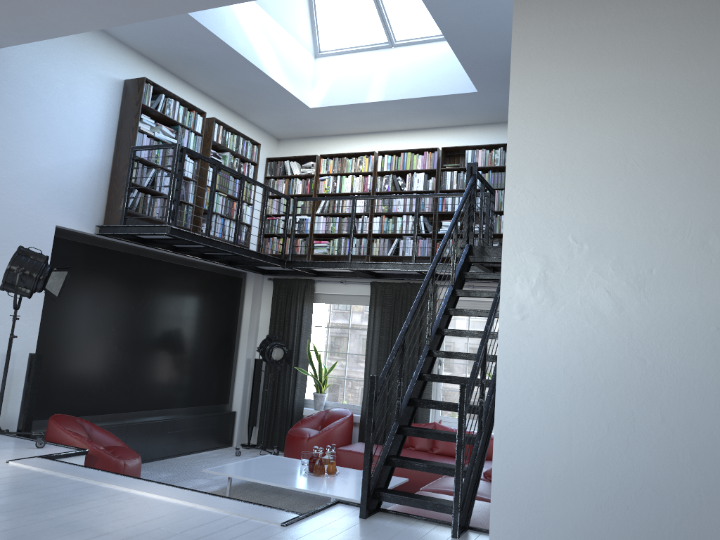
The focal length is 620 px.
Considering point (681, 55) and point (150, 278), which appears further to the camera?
point (150, 278)

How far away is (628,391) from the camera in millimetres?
2815

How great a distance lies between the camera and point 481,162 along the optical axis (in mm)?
7871

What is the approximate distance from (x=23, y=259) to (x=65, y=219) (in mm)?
1230

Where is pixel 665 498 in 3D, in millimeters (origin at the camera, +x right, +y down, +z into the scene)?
(1315, 1090, 2682)

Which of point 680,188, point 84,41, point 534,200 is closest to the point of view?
point 680,188

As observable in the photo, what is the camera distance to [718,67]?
290cm

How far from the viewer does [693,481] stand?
2650 mm

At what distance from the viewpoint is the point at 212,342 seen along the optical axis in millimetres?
8335

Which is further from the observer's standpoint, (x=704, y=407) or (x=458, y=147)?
(x=458, y=147)

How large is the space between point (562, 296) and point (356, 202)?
566cm

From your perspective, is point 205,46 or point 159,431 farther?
point 159,431

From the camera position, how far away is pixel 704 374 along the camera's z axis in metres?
2.70

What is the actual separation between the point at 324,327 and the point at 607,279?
6193mm

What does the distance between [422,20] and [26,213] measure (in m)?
4.80

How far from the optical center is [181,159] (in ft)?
20.4

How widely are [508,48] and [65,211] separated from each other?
4.62 meters

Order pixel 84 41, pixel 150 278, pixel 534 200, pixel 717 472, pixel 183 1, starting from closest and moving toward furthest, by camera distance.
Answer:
pixel 717 472
pixel 534 200
pixel 183 1
pixel 84 41
pixel 150 278

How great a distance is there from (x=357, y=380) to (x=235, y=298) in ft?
6.78

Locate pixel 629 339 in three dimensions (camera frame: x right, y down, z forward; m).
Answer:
(1.23, 0.43, 2.85)

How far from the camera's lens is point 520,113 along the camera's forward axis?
3.25 m

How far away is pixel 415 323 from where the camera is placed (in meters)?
8.00

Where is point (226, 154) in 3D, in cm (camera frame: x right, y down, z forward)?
(-171, -116, 798)
